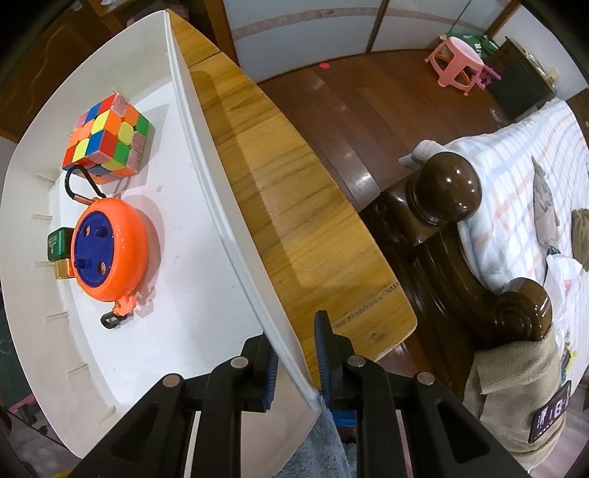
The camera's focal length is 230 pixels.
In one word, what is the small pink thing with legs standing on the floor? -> Stool
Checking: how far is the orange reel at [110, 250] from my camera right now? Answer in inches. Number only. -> 4.4
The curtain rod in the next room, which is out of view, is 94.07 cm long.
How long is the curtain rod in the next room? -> The curtain rod in the next room is 94.07 cm long.
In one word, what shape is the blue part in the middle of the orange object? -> Round
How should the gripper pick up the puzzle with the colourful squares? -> Grip two opposite sides gently.
